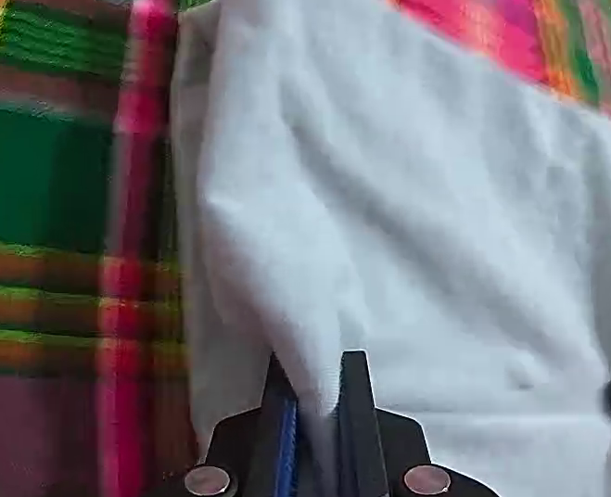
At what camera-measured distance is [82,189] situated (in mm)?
118

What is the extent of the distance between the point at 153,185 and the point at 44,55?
0.041m

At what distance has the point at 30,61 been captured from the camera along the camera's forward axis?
115mm

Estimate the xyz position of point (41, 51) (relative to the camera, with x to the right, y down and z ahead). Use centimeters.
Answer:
(-6.2, -4.5, 11.7)

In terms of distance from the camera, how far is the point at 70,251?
0.115 meters

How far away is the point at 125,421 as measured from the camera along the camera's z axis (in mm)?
115

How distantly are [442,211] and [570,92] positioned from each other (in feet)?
0.528

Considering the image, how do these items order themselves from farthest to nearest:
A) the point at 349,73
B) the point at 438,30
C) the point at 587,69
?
the point at 587,69 → the point at 438,30 → the point at 349,73

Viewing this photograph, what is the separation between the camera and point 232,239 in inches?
3.93

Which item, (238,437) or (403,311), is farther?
(403,311)

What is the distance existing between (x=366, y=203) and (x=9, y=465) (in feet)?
0.316

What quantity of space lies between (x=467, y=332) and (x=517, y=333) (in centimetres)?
2.0

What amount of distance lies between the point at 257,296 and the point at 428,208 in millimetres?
57

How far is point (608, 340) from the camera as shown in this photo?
6.85 inches

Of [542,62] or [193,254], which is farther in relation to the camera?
[542,62]

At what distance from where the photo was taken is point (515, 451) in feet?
0.462

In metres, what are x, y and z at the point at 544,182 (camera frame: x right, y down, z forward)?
(0.076, -0.020, 0.169)

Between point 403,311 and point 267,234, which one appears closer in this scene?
point 267,234

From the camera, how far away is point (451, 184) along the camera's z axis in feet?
0.474

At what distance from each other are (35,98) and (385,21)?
3.62 inches

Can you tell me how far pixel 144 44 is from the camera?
132 mm

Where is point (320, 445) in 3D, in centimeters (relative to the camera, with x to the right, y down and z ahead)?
(0.2, 3.5, 9.8)

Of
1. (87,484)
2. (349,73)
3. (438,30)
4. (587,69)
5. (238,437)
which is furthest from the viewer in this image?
(587,69)
